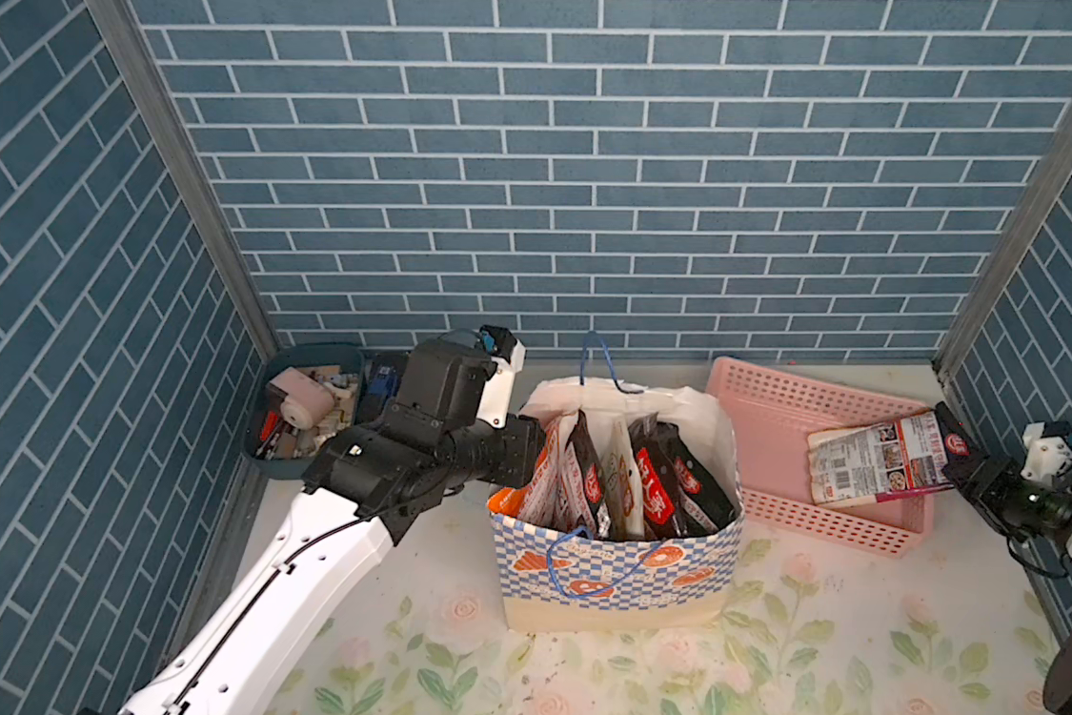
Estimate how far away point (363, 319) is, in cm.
120.1
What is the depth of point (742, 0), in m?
0.82
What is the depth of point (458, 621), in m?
0.94
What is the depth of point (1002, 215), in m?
1.06
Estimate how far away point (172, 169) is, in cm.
95.4
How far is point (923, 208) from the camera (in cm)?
103.9
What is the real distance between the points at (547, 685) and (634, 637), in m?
0.13
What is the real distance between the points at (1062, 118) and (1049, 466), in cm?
47.8
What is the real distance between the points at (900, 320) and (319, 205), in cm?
96.2
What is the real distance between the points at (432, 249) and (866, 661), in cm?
85.7
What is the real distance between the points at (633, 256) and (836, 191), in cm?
31.1
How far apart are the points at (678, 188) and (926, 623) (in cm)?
69.1
